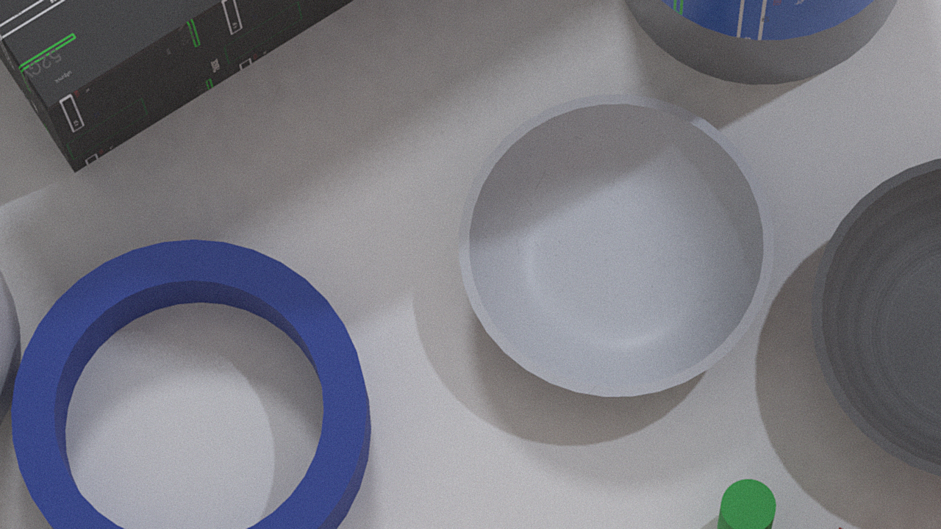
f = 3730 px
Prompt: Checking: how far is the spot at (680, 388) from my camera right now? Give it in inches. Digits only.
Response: 42.2

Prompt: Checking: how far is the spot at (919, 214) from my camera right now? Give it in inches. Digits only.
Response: 42.1

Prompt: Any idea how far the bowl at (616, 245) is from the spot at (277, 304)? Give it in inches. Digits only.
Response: 4.0

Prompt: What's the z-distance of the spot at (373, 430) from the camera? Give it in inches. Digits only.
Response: 42.1

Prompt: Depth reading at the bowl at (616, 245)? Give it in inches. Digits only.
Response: 42.5

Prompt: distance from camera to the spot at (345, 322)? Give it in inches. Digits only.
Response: 42.5

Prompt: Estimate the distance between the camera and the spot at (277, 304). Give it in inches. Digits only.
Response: 41.6

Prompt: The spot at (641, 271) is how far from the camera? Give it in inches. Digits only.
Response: 42.4

